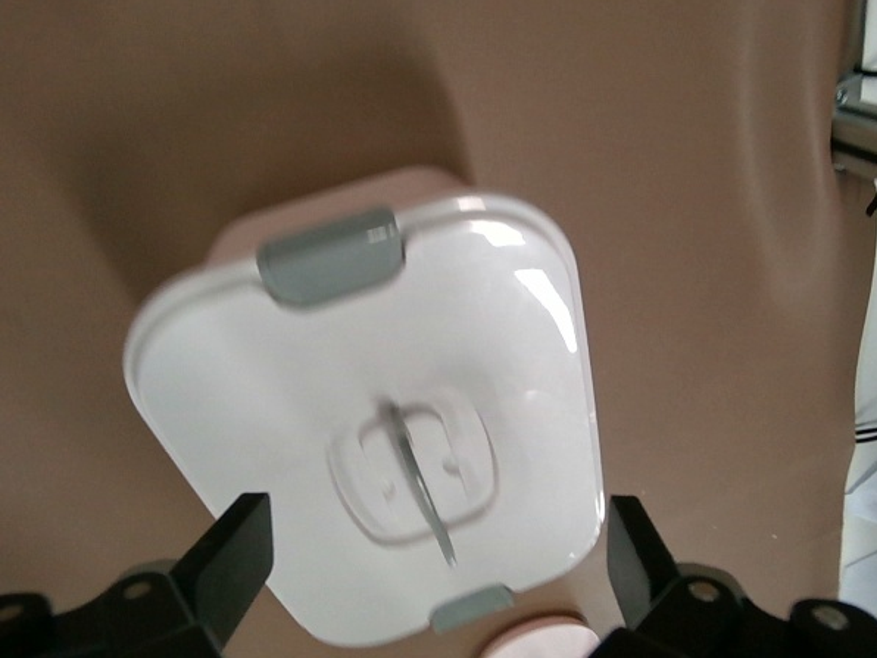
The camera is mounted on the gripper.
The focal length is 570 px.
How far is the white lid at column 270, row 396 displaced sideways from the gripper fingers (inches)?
Left 3.8 in
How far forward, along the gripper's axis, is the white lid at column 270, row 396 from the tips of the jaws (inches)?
About 5.1 in
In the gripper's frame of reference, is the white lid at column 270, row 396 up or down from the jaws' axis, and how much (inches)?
Up 0.3 in
